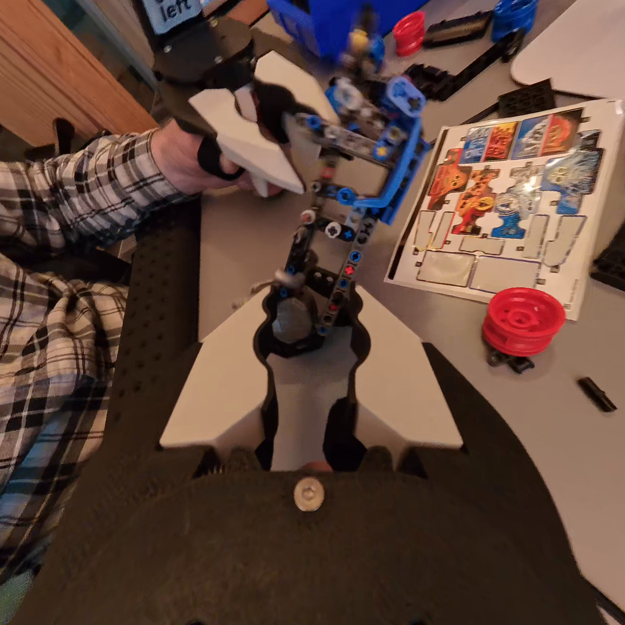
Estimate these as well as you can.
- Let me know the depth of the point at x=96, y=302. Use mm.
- Roughly 306 millimeters
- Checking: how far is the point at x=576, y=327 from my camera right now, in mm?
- Roughly 138 millimeters
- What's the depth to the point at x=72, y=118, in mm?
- Roughly 525 millimeters
